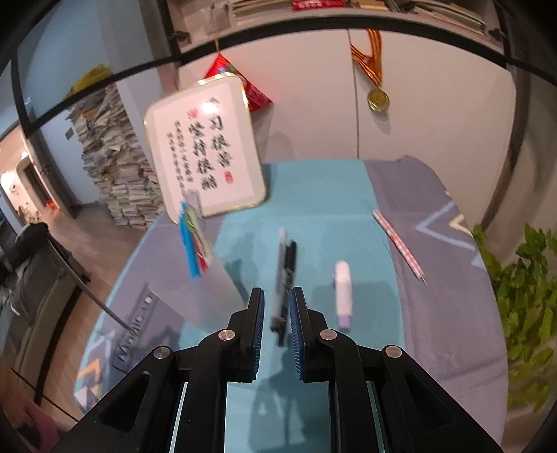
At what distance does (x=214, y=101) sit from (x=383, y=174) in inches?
13.26

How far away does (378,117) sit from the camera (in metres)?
0.465

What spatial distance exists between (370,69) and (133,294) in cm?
68.4

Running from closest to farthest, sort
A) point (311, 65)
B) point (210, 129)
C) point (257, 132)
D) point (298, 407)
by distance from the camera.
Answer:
point (298, 407), point (210, 129), point (311, 65), point (257, 132)

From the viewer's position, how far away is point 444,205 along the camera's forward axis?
28.1 centimetres

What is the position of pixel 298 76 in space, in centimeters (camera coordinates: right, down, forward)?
(5.6, -42.1, 44.3)

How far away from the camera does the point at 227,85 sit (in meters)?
0.289

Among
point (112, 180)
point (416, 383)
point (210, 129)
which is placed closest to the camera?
point (416, 383)

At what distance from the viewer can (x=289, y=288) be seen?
0.794 feet

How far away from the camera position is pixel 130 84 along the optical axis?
45.7cm

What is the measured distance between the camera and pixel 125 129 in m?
0.710

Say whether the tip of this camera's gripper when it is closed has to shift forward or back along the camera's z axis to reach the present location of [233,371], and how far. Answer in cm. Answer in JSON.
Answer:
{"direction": "back", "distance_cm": 6.5}

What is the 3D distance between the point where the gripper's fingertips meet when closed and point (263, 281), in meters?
0.133

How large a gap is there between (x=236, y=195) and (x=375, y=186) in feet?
0.805

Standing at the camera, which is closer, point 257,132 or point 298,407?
point 298,407

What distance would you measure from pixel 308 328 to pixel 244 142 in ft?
1.042

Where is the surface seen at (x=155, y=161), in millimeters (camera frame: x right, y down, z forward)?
(-224, -140, 331)

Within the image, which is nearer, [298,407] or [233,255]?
[298,407]

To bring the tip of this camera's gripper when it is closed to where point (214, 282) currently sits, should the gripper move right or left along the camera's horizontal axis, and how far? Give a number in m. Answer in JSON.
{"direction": "left", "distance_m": 0.055}

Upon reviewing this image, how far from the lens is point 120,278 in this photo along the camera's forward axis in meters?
0.304

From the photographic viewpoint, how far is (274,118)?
554mm

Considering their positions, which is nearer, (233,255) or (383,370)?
(383,370)

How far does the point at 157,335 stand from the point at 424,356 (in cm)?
30.9

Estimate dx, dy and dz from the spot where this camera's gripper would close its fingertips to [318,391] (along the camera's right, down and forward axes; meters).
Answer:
(0.038, 0.106, 0.030)

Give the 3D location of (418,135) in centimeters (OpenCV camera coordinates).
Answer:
(39.7, -28.9, 45.3)

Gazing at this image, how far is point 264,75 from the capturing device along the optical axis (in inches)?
17.93

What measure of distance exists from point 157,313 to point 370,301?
0.272 metres
